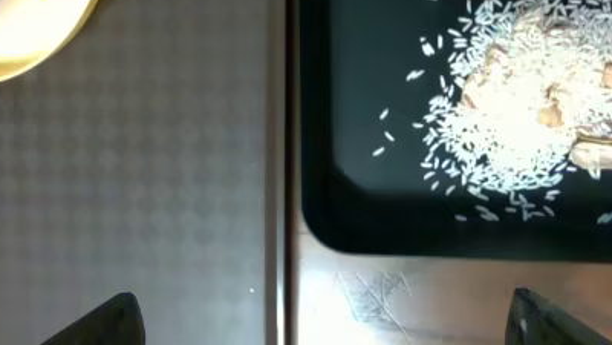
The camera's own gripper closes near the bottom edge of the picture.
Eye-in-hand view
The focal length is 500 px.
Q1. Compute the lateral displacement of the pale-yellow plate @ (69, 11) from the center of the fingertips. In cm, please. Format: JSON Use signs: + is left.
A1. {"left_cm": 14.7}

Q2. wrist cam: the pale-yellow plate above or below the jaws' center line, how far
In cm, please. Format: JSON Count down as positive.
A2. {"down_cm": -2.6}

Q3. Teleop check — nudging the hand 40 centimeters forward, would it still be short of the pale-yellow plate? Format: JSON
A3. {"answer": false}

